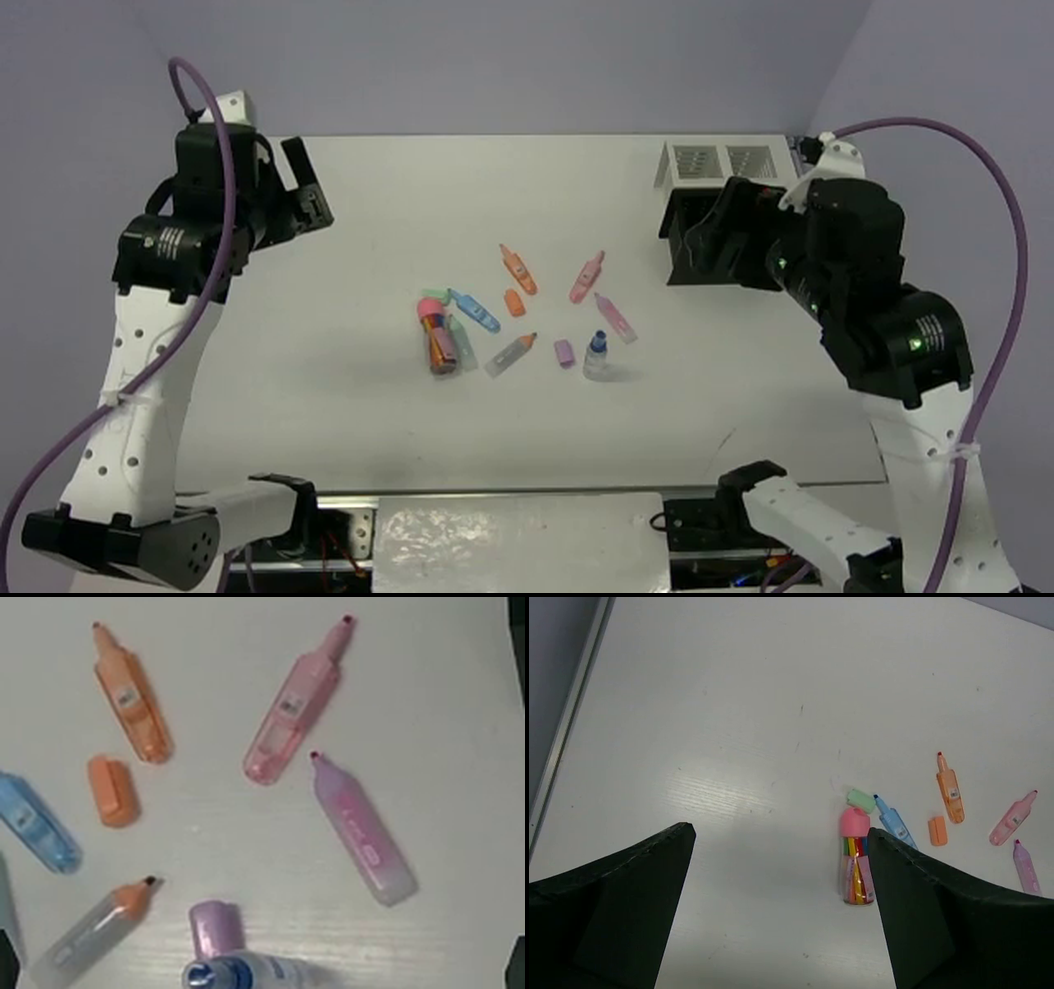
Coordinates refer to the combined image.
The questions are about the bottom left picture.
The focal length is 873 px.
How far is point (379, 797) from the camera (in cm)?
51.8
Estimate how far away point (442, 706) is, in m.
0.516
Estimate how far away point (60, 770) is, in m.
0.591
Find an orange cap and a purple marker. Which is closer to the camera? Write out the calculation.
Orange cap: at (111, 790), depth: about 55.8 cm
Purple marker: at (359, 828), depth: about 50.7 cm
Compare the depths: 50.7 < 55.8
Closer: purple marker
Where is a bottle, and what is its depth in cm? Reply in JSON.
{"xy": [253, 980], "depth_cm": 42.8}
